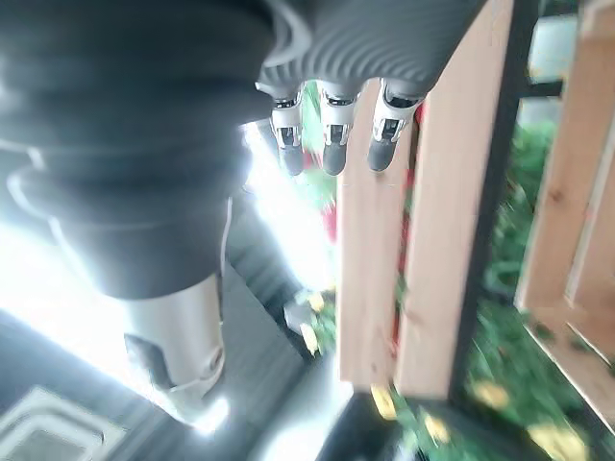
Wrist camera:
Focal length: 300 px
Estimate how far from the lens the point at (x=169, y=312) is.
around 6.6 centimeters
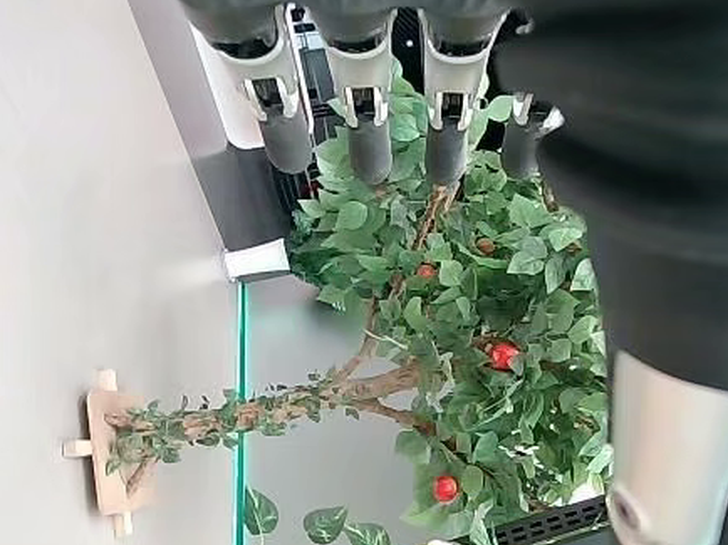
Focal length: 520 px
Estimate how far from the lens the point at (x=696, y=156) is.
around 5.0 centimeters
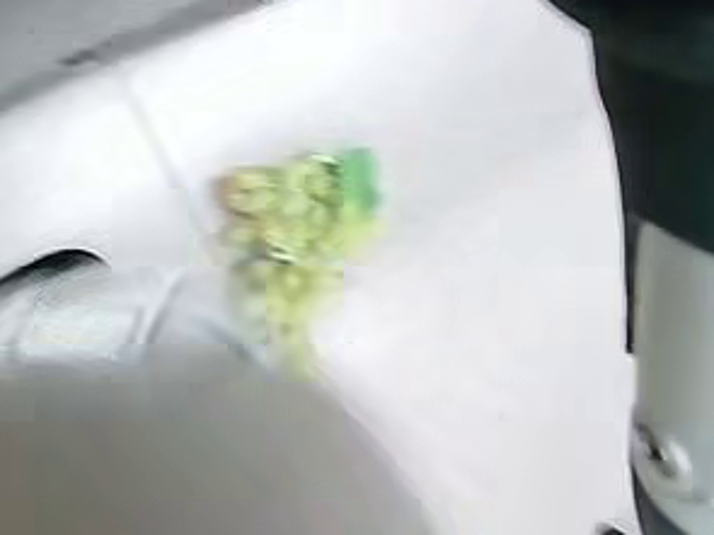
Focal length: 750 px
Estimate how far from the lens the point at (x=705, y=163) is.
around 6.1 centimeters
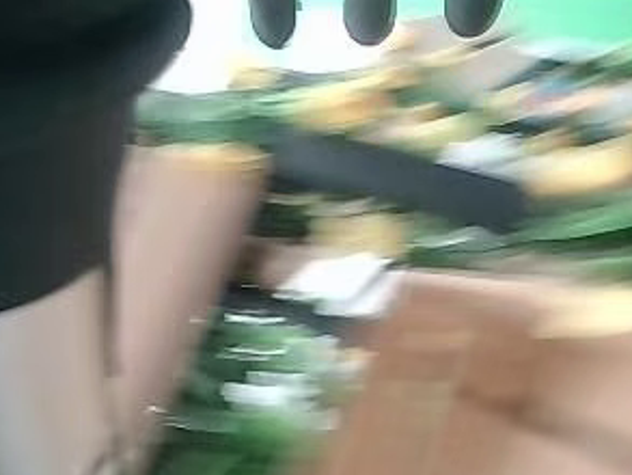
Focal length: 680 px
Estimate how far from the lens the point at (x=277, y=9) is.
around 18.5 centimeters
